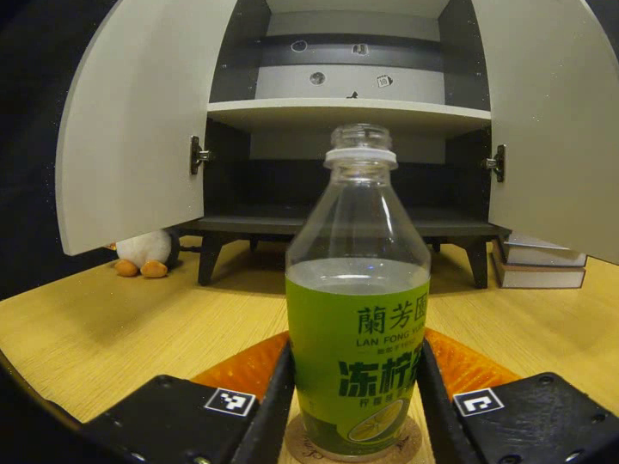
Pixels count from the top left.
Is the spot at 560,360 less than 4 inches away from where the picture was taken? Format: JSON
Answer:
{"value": false}
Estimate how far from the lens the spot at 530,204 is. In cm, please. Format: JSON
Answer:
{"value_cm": 24.9}
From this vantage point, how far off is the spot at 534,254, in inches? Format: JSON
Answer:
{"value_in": 14.2}
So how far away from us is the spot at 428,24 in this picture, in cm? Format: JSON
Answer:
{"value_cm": 48.8}
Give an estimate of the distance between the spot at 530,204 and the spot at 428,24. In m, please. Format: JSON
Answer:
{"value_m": 0.656}
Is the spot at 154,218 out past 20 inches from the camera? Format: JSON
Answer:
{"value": false}
